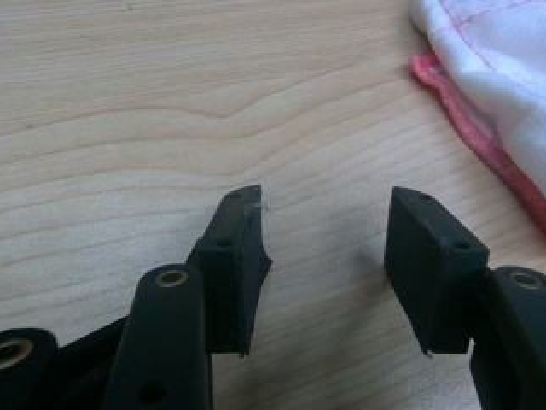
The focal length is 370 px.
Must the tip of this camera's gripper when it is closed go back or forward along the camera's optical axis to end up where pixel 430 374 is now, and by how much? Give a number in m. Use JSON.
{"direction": "back", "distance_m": 0.018}

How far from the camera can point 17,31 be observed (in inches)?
6.08

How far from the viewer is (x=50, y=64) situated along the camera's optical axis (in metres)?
0.146

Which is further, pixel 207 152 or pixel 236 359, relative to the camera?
pixel 207 152

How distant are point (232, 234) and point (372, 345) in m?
0.053

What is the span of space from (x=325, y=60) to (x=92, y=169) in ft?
0.319

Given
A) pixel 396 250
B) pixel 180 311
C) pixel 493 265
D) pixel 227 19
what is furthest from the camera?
pixel 227 19

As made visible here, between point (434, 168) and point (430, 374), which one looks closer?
point (430, 374)

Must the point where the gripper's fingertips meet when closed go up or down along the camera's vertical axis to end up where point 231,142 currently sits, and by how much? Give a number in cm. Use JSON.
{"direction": "up", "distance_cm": 2.9}

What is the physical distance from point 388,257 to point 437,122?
63mm

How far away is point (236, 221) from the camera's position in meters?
0.081

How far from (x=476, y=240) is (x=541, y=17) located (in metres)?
0.105

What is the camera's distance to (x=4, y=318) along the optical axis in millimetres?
101

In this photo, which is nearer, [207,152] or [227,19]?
[207,152]

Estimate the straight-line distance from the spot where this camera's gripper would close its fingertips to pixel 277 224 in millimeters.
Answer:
14

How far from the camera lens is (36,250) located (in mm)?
110

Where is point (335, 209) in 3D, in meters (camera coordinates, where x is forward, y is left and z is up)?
(0.119, -0.020, -0.001)

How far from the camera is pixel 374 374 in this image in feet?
0.313

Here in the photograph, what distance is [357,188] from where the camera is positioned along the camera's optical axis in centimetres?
12.2

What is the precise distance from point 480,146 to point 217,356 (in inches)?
4.42

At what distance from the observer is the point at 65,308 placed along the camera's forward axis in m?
0.103

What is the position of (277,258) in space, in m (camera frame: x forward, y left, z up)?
(0.110, -0.001, -0.016)

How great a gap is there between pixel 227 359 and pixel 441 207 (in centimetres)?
6.6

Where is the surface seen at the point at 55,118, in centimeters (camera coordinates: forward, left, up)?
(13.4, 7.6, 3.0)

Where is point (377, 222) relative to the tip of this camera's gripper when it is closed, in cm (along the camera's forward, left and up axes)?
(0.4, -1.8, 0.2)

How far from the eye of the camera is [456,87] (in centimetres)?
13.5

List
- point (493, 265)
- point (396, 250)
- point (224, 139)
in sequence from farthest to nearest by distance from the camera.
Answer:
point (224, 139)
point (493, 265)
point (396, 250)
